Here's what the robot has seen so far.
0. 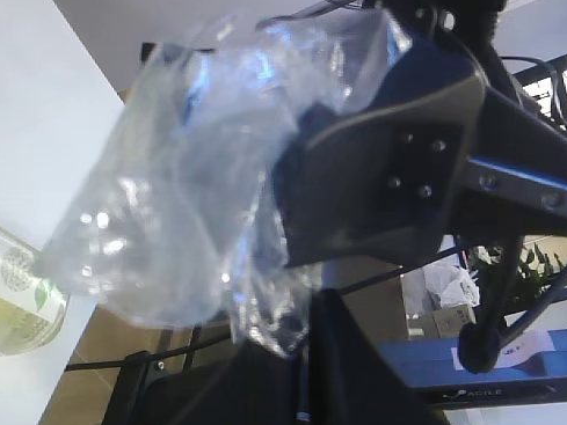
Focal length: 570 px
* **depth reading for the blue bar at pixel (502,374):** 473 mm
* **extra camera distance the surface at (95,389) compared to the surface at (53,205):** 975 mm
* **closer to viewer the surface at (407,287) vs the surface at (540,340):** the surface at (540,340)
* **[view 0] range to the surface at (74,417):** 1389 mm
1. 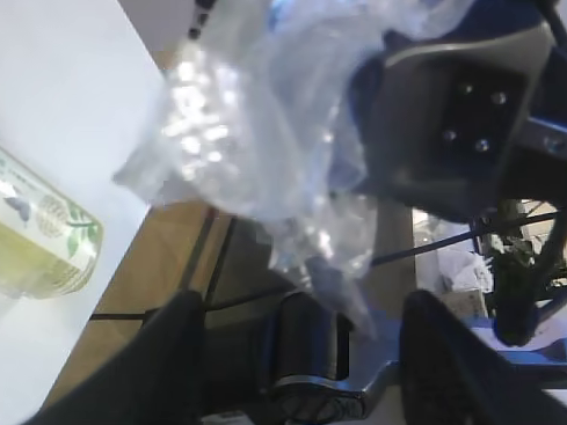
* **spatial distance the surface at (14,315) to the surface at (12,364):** 32 mm
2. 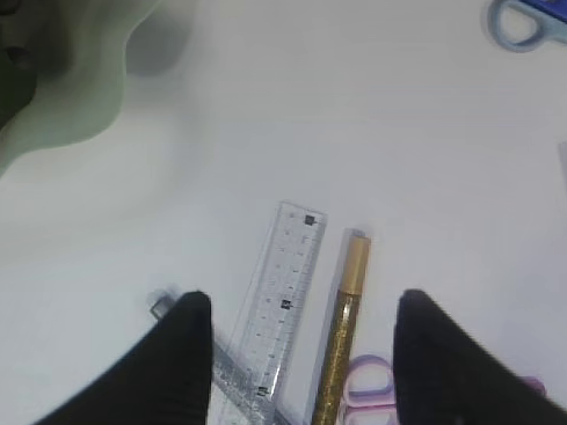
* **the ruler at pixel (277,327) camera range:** 336 mm
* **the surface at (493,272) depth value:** 342 mm
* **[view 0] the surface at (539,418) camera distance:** 1813 mm
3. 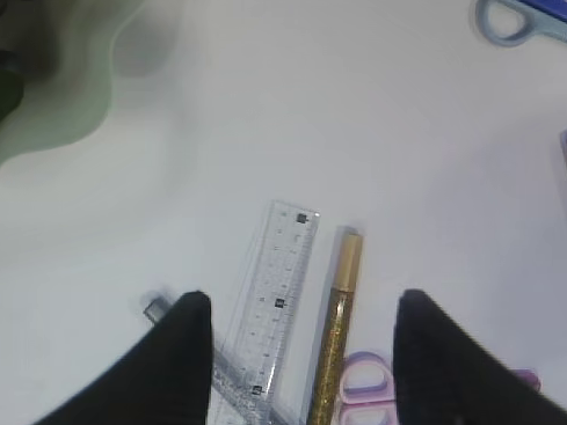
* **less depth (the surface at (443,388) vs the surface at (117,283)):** the surface at (443,388)
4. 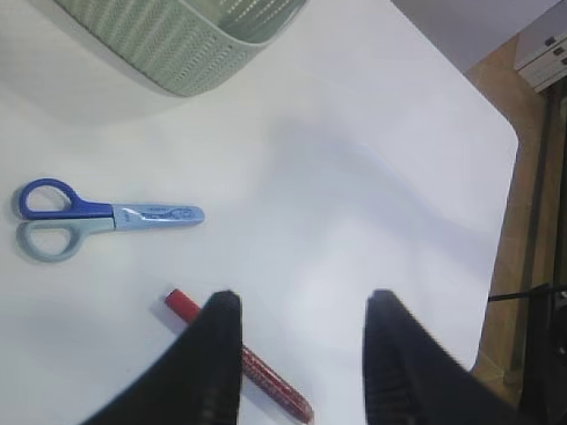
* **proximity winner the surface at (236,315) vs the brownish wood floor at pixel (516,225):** the surface at (236,315)
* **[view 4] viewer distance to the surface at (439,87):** 707 mm
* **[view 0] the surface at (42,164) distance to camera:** 504 mm
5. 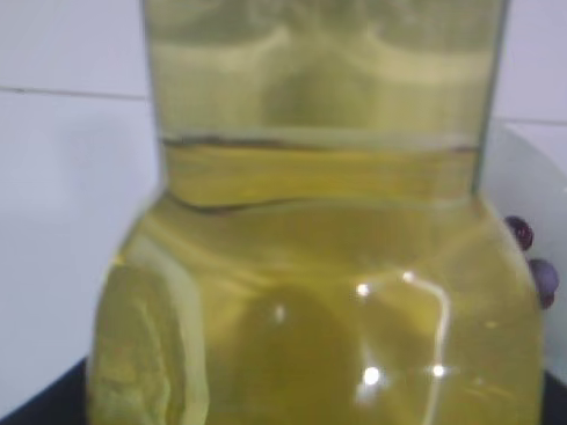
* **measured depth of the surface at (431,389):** 105 mm
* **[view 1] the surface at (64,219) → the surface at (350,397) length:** 237 mm
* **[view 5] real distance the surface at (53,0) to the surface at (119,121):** 160 mm
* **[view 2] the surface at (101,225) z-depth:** 325 mm
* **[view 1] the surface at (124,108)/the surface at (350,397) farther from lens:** the surface at (124,108)
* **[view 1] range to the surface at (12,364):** 393 mm
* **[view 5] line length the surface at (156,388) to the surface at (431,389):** 48 mm
